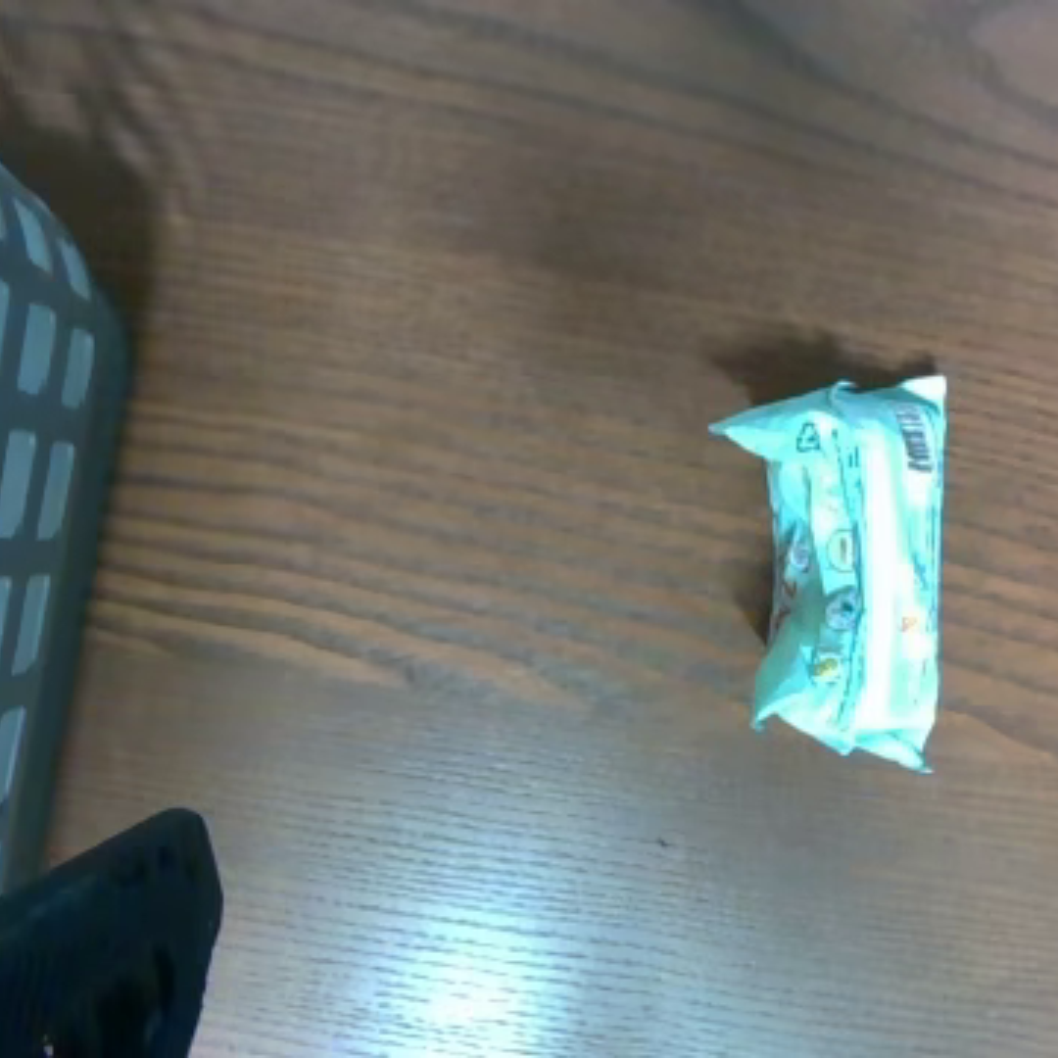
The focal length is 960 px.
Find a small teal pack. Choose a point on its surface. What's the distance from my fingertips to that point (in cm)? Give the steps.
Where the fingertips would meet: at (659, 868), depth ~ 9.5 cm
Small teal pack: at (847, 442), depth ~ 28.1 cm
Forward = object depth - fingertip depth = 28.1 - 9.5 = 18.6 cm
Right of the fingertips ~ 5.4 cm
Down from the fingertips ~ -6.0 cm
Straight-line distance = sqrt(forward**2 + right**2 + down**2) = sqrt(18.6**2 + 5.4**2 + (-6.0)**2) = 20.3 cm
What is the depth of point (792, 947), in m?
0.313
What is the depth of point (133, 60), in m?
0.318
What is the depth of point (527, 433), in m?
0.318
